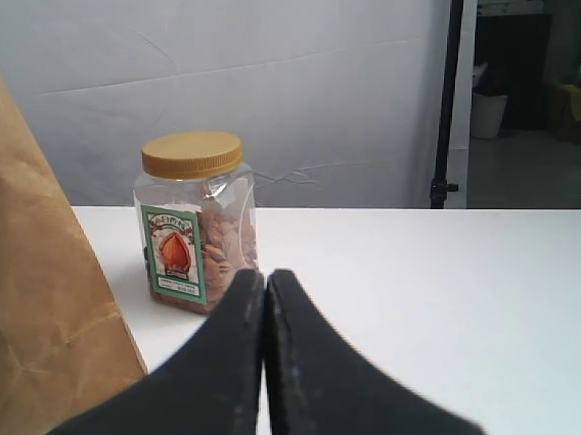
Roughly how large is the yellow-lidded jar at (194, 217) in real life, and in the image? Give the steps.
Physical size: about 18.5 cm
Opposite edges: (191, 132), (199, 311)
Size in the image = sqrt((199 - 191)^2 + (311 - 132)^2) = 179 px
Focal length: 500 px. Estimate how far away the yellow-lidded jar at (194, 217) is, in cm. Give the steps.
Distance from the camera = focal length * physical size / size in the image = 500 * 18.5 / 179 = 51.7 cm
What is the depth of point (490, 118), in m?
3.290
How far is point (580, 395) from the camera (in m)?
0.391
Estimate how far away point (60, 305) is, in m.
0.363
